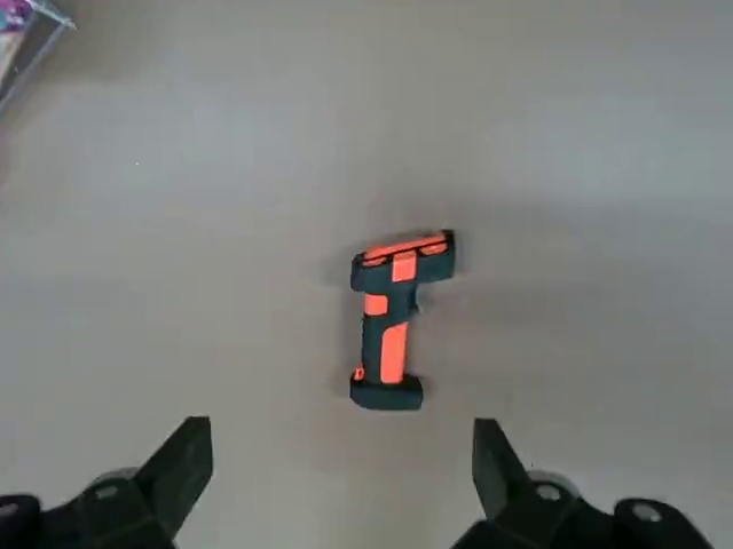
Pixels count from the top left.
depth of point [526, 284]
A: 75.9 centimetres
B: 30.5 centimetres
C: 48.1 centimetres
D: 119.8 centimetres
C

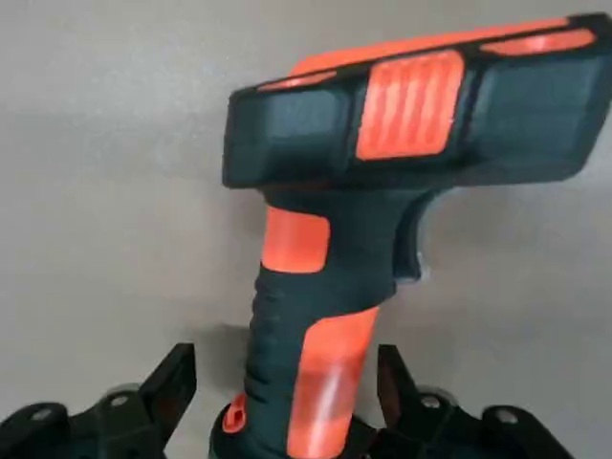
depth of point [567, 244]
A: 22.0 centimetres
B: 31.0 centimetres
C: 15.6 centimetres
C

